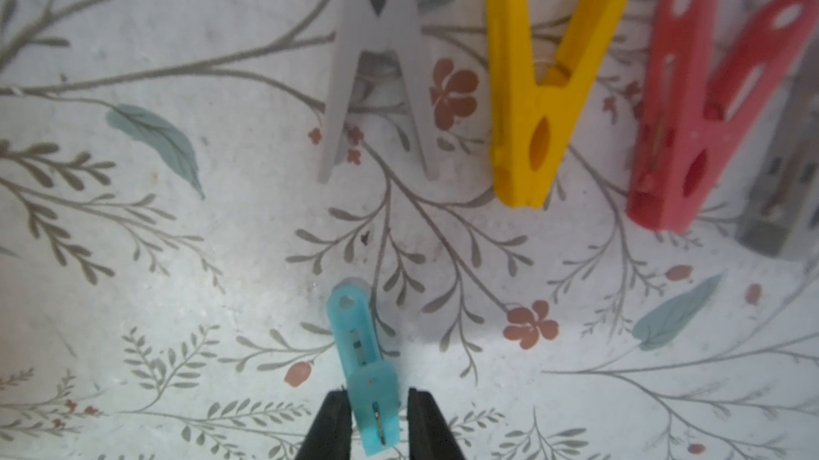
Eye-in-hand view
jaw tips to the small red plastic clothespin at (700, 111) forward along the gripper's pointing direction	19mm
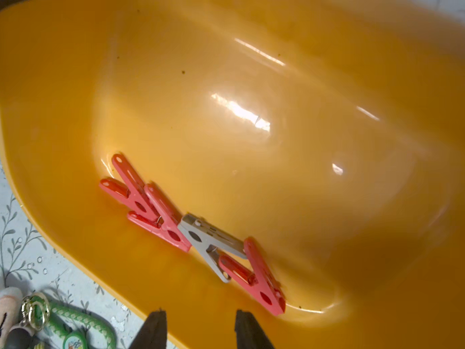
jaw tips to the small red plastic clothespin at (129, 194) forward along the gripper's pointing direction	99mm
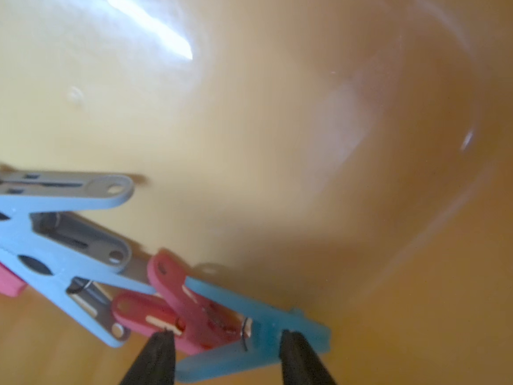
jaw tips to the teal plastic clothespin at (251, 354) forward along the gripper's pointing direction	11mm
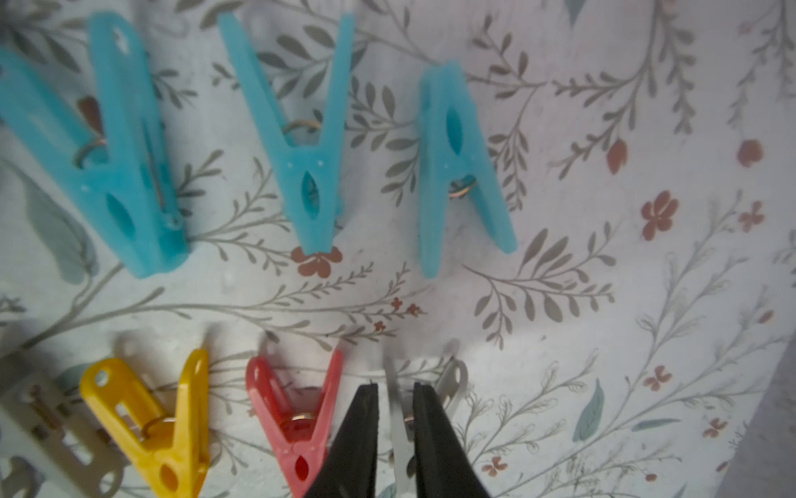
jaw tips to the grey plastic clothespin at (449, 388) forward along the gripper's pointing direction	11mm
